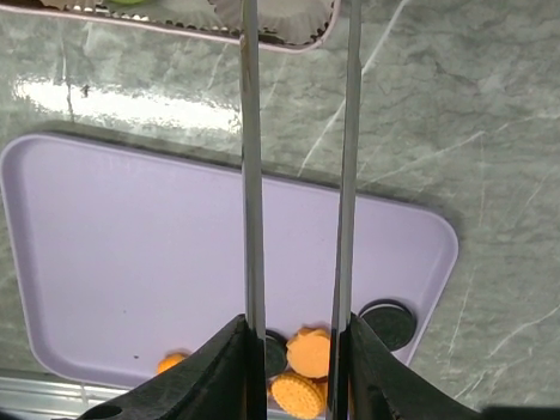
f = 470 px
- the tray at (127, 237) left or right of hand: Left.
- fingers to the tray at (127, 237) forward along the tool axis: 14.8 centimeters.
